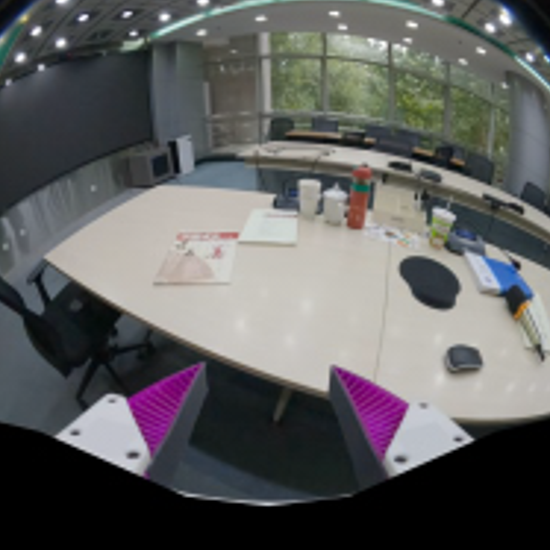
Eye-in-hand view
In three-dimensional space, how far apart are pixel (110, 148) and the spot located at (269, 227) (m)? 3.94
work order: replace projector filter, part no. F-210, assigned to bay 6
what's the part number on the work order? F-210
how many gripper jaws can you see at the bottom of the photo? two
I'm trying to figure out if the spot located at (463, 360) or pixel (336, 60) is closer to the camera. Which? spot located at (463, 360)
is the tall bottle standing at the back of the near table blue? no, that tall bottle is red.
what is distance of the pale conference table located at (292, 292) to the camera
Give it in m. 0.62
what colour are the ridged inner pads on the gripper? they're bright purple.
